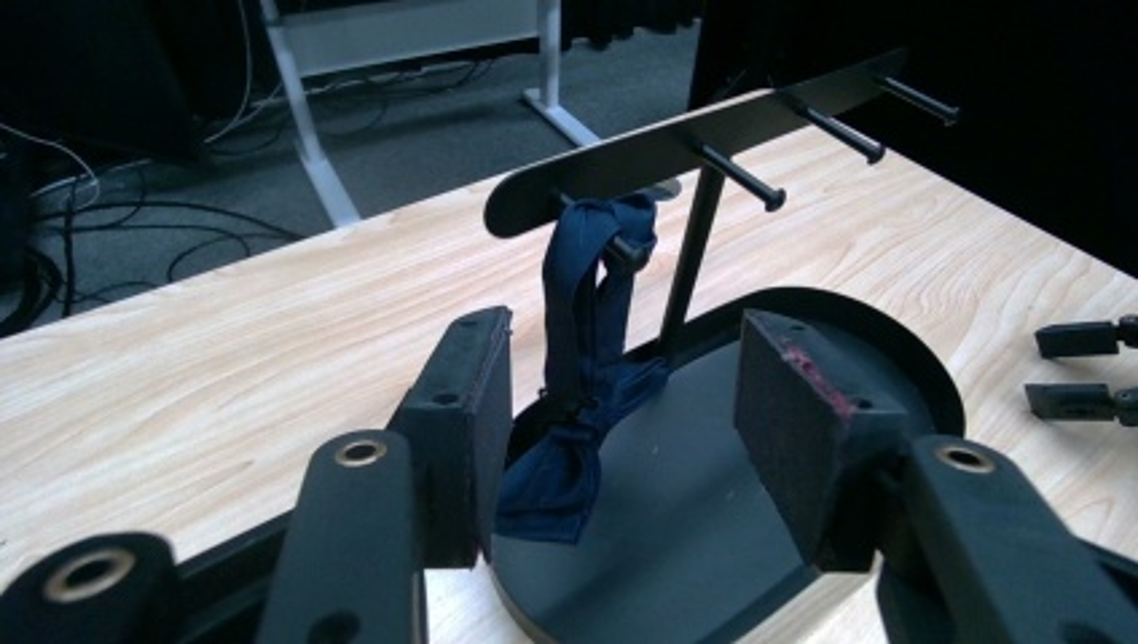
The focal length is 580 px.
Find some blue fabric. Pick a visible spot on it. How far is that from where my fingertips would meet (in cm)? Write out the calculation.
Where the fingertips would meet: pixel (619, 361), depth: about 11.4 cm
Blue fabric: pixel (599, 385), depth: about 21.6 cm
Ahead = object depth - fingertip depth = 21.6 - 11.4 = 10.2 cm
Right of the fingertips: about 0.2 cm
Down from the fingertips: about 1.6 cm
Distance = sqrt(ahead^2 + right^2 + down^2) = sqrt(10.2^2 + 0.2^2 + 1.6^2) = 10.3 cm
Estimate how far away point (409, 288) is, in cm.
42.1
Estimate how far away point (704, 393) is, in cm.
36.6
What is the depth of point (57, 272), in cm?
129.3
